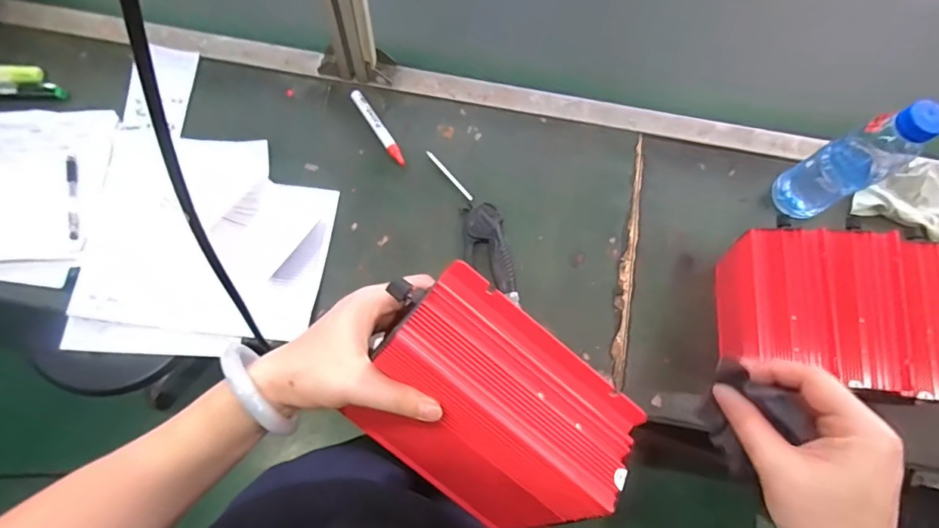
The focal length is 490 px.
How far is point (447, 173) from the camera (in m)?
0.680
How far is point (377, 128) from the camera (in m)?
0.690
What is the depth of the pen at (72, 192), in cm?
63.5
